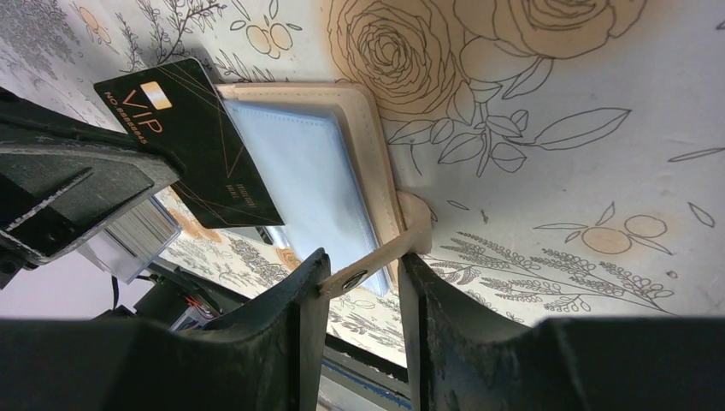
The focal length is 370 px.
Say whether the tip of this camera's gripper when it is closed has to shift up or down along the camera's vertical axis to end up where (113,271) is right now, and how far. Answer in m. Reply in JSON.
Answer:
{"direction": "down", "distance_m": 0.037}

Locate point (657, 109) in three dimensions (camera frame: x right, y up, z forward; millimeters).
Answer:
(58, 20, 73)

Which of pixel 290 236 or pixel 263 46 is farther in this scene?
pixel 290 236

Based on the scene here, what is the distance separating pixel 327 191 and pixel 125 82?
0.092m

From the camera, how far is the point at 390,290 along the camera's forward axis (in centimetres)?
19.9

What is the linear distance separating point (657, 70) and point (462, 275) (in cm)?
9.9

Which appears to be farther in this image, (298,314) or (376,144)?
(376,144)

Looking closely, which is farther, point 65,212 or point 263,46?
point 65,212

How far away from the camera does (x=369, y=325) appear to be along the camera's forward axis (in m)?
0.254

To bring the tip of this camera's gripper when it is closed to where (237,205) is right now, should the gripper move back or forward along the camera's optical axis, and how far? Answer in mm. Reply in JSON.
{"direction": "forward", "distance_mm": 41}

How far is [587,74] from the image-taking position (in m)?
0.075

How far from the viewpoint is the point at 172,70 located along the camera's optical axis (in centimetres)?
13.9

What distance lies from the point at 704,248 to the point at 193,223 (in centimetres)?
31.5

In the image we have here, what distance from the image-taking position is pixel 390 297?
204 mm

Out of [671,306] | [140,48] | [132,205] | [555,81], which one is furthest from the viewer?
[132,205]

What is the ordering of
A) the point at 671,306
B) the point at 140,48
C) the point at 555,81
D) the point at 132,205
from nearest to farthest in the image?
1. the point at 555,81
2. the point at 671,306
3. the point at 140,48
4. the point at 132,205

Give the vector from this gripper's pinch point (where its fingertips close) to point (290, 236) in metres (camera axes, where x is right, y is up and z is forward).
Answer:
(-0.038, 0.004, 0.042)

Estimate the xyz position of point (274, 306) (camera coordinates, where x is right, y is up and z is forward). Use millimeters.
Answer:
(-22, -23, 88)

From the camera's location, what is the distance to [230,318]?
8.2cm

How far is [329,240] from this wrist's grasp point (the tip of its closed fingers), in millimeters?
24

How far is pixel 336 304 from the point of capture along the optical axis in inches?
10.23

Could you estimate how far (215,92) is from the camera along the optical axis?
0.142 meters

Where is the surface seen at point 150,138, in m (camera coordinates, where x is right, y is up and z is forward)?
(-0.097, 0.032, 0.165)

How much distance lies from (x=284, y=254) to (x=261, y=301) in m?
0.155

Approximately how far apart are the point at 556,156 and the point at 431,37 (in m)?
0.042

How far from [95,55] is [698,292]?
0.262m

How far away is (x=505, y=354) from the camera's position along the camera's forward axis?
0.043m
